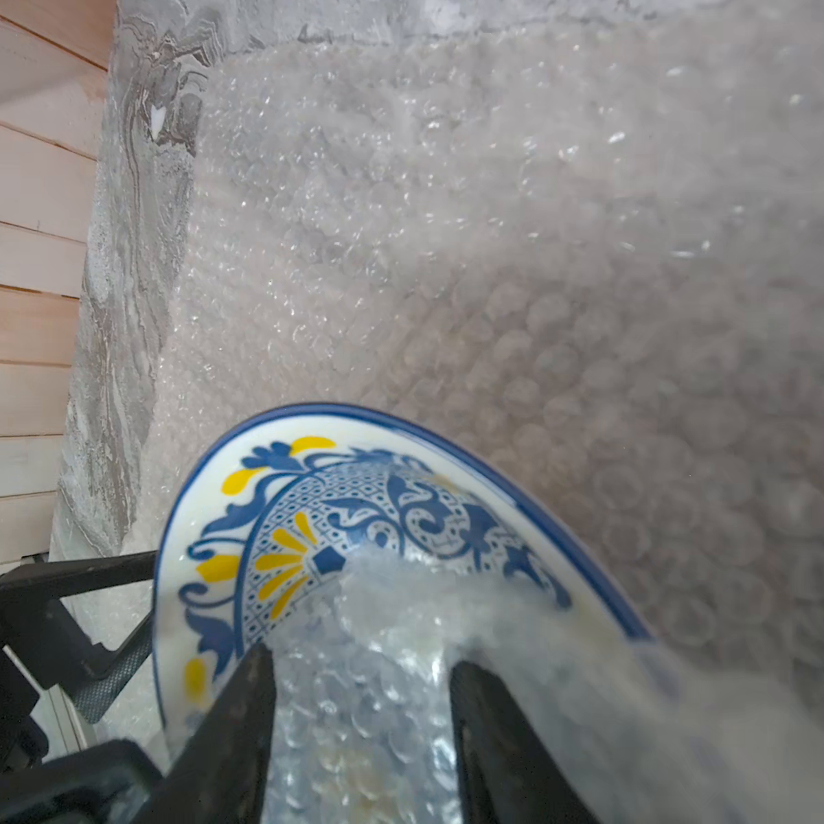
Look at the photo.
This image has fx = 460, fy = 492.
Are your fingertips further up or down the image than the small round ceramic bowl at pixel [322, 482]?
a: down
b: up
a
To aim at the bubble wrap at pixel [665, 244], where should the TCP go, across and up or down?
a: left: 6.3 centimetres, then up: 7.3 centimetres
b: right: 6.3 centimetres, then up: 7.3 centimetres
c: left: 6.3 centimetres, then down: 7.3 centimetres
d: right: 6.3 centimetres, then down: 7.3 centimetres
b
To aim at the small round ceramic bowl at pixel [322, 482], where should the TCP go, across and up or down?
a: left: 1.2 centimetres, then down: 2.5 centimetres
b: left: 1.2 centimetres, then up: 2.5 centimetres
b
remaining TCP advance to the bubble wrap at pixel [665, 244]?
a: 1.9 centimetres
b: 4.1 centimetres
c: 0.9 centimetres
b
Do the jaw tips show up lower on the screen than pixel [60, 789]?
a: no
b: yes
a
